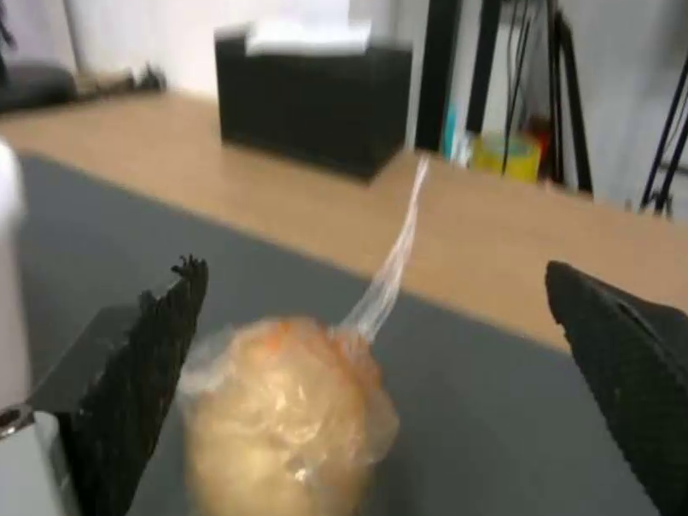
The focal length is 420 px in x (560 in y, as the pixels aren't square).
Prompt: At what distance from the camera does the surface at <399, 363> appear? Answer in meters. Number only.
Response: 0.243

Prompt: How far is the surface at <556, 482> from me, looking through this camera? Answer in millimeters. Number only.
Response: 193

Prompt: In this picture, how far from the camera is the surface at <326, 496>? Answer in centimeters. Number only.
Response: 14.4

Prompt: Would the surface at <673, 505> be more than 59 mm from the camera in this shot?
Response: yes

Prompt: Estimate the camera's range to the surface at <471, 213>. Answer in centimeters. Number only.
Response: 38.9

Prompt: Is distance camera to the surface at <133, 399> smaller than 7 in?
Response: yes

